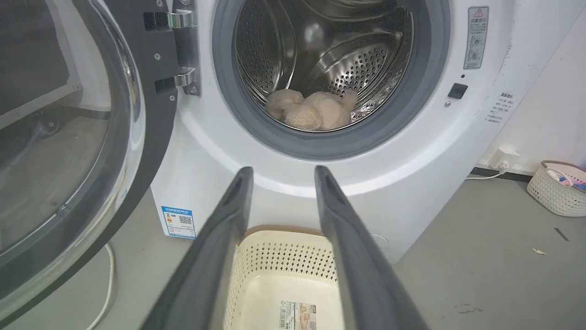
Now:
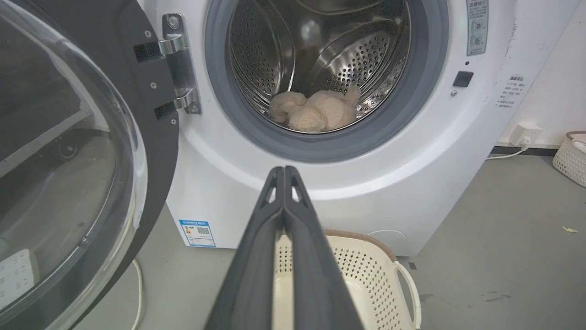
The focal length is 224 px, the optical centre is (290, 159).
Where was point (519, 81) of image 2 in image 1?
[508, 98]
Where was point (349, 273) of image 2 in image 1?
[329, 275]
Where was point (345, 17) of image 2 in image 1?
[349, 25]
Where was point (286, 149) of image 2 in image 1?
[282, 143]
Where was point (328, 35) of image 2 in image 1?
[330, 40]
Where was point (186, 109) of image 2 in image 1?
[185, 88]
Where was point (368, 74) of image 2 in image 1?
[364, 83]
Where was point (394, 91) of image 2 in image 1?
[390, 99]
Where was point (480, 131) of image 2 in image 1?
[468, 143]
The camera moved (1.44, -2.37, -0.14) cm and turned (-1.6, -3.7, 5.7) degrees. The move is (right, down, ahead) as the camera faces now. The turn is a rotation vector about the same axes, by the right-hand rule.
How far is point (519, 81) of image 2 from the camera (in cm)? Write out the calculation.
Match in image 1: (508, 98)
Lens distortion: too large to triangulate
Estimated depth ≈ 29.8 cm
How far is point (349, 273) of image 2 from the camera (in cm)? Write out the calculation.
Match in image 1: (329, 275)
Lens distortion: small
With the camera's turn undone = (329, 275) rotated by (1.6, 3.7, -5.7) degrees = (355, 264)
Shift in y = 264 - 273 = -9 px, too small to triangulate
Estimated depth ≈ 53.2 cm
